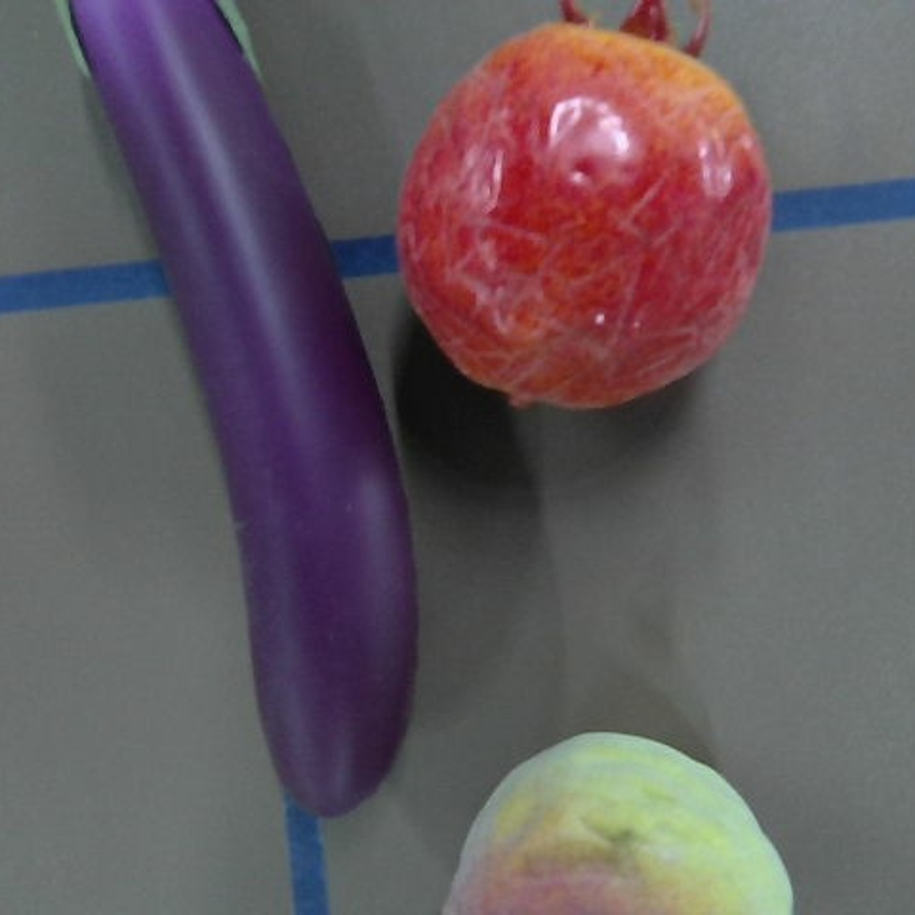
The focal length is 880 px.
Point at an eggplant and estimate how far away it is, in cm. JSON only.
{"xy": [258, 290], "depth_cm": 20.2}
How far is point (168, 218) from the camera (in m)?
0.206
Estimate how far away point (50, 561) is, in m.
0.246
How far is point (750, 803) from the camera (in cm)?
23.4
